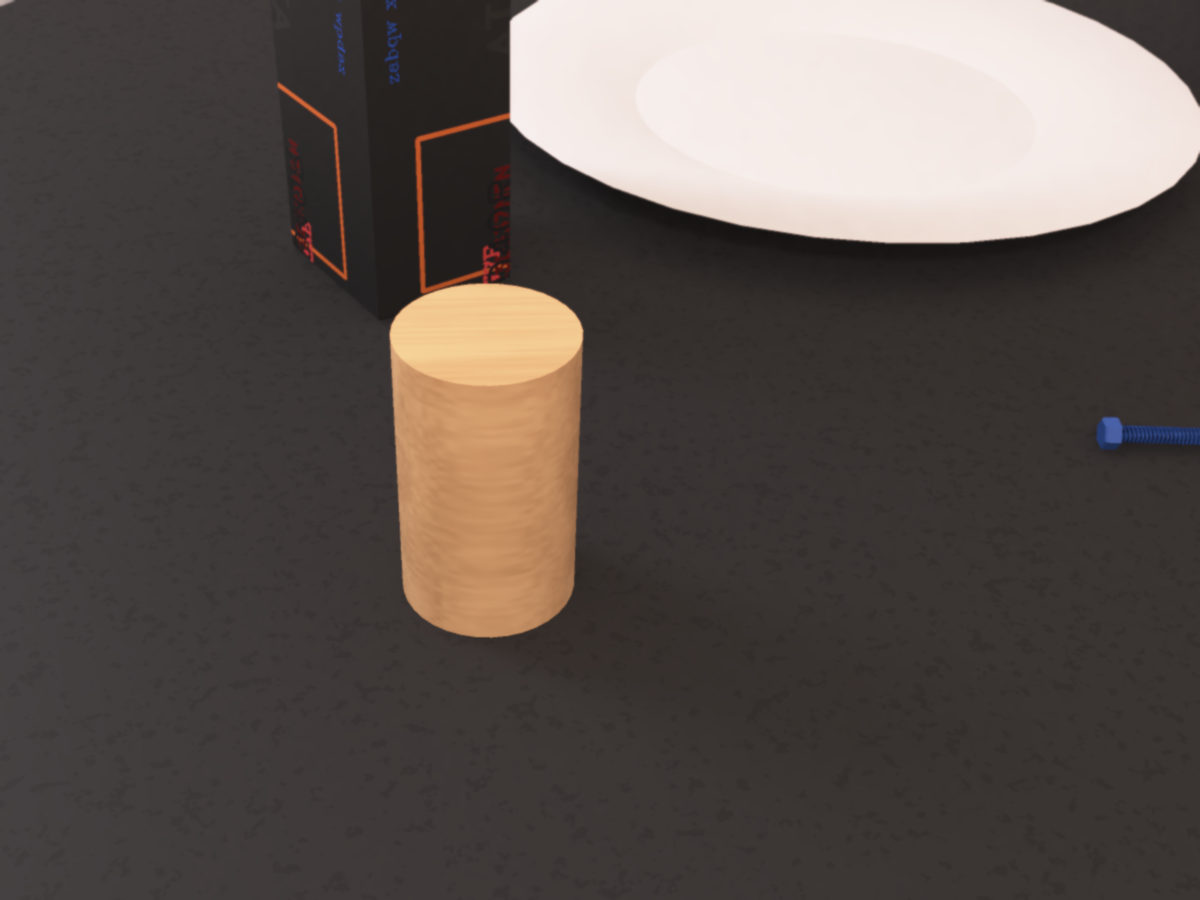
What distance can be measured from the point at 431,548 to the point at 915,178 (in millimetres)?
227

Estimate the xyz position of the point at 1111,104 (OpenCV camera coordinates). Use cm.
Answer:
(15.9, -10.8, 47.3)

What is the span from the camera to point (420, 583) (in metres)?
0.284

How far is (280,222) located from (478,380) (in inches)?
7.15

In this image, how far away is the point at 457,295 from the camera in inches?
10.82

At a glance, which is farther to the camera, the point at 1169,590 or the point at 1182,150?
the point at 1182,150

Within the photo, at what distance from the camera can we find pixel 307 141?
1.223 ft

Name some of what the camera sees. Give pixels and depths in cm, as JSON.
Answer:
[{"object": "cylinder", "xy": [487, 455], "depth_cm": 26.0}]

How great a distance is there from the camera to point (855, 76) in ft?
1.646

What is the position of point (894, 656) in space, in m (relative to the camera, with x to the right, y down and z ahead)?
(0.055, 0.039, 0.285)

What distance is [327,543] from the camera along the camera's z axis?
12.03 inches

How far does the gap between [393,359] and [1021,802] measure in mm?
131

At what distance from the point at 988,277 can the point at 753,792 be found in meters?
0.196

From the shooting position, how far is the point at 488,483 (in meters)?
0.264

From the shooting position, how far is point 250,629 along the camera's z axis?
0.285 metres

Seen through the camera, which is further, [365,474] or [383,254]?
[383,254]

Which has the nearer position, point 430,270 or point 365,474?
point 365,474

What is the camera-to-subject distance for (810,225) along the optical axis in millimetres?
394
